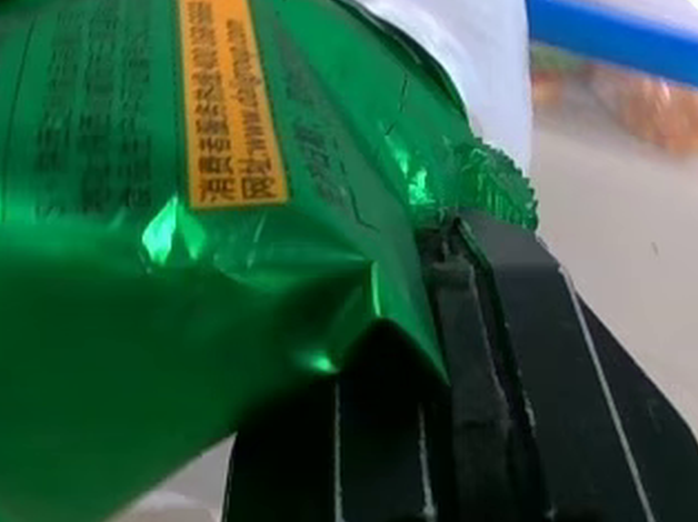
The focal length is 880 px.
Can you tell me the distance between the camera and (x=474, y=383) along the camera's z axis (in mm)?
63

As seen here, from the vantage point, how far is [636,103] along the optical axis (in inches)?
16.59

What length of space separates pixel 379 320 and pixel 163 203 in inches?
0.65

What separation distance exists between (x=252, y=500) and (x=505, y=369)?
2.0 centimetres

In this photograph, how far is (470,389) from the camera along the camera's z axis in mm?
62

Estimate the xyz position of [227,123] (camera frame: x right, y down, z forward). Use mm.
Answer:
(-9, -10, 65)

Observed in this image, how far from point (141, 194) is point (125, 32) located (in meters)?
0.022

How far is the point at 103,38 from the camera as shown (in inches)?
2.86

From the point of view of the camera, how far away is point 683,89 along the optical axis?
16.88 inches

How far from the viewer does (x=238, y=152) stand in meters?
0.063

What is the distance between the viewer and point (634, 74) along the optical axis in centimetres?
42.6

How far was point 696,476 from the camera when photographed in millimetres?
62

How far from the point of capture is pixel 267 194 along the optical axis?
0.200 feet

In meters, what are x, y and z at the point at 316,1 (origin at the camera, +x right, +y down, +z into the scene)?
(-0.004, -0.032, 0.103)

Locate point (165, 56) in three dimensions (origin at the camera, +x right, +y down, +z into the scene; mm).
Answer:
(-15, -17, 71)
